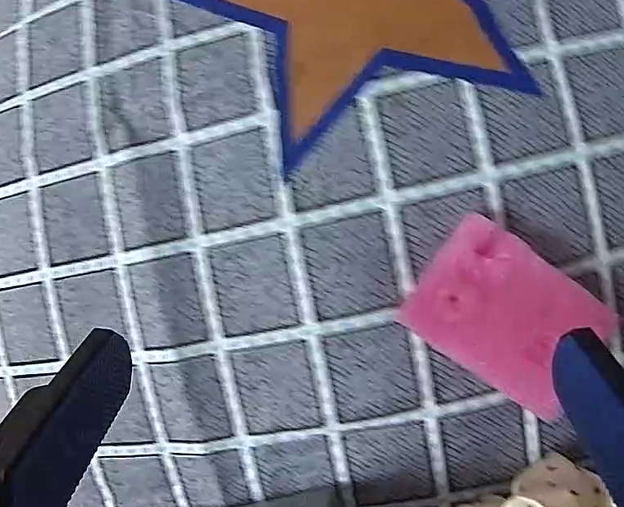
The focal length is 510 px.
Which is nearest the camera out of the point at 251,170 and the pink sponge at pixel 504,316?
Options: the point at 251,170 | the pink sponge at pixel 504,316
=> the pink sponge at pixel 504,316
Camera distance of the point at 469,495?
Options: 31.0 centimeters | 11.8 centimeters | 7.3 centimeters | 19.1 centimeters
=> 19.1 centimeters
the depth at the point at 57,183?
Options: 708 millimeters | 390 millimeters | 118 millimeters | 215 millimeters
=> 215 millimeters
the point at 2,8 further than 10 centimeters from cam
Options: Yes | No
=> Yes
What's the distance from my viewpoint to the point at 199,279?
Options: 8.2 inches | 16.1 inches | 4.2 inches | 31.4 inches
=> 8.2 inches
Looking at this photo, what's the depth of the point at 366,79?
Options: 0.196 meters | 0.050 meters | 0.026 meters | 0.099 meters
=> 0.196 meters
